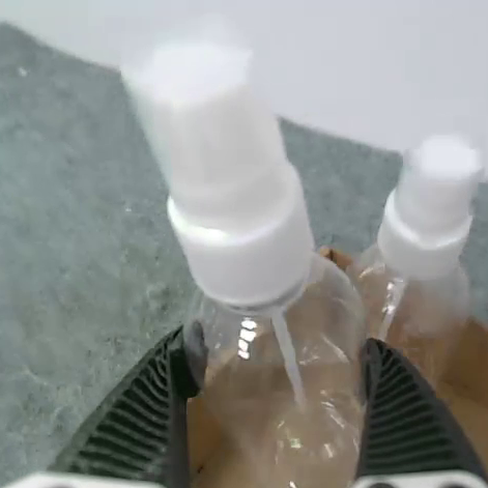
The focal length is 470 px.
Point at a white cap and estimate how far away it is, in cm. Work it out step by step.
Location: (426, 223)
Edge pixels: (389, 195), (471, 217)
Size in the image = √((471 − 389)² + (217 − 195)²) = 85 px
Physical size ≈ 2.1 cm
Distance from the camera = focal length × physical size / size in the image = 470 × 2.1 / 85 = 11.6 cm
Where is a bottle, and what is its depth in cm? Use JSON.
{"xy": [409, 277], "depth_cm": 13.5}
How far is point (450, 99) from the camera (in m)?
0.308
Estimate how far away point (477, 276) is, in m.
0.270
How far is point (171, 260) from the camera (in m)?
0.278
